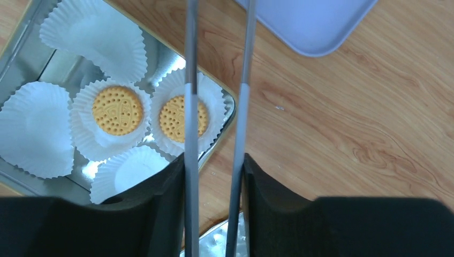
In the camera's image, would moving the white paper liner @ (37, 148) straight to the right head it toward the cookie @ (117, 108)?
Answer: yes
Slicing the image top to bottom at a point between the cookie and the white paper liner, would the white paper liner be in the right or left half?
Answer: left
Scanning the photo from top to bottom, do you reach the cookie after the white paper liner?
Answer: no
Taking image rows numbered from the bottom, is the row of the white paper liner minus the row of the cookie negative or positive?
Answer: negative
